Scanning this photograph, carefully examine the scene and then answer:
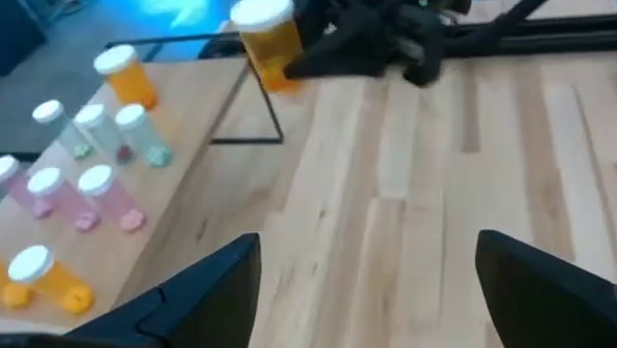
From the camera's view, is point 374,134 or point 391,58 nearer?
point 391,58

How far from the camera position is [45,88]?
8.861 feet

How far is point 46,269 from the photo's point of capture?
11.71 inches

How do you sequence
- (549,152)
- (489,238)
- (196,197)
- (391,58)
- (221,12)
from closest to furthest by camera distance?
(489,238) → (391,58) → (549,152) → (196,197) → (221,12)

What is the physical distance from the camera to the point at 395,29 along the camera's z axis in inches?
12.02

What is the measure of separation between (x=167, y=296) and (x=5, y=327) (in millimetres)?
358

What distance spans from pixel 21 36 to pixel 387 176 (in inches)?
135.61

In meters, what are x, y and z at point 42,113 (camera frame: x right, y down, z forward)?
(-0.263, -0.060, 0.432)

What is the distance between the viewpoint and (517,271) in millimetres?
84

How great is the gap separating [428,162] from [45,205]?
17.00 inches

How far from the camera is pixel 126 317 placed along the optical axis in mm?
65

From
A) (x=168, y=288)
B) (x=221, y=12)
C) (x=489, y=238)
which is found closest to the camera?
(x=168, y=288)

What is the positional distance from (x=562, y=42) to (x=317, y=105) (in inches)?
15.35

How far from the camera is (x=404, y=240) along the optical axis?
48.2 centimetres

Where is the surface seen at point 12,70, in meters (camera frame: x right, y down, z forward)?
(-2.041, -0.716, 3.013)

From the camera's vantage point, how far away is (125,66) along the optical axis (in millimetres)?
471

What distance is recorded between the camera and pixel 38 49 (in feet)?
10.273

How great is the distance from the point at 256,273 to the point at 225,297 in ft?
0.067

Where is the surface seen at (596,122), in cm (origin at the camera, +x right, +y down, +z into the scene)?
(37.4, -6.6, 53.1)

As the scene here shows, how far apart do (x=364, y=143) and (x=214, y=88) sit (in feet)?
0.718

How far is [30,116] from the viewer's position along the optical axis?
2.516 metres

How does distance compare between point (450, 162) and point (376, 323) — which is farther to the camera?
point (450, 162)

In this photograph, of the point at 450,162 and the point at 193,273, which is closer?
the point at 193,273
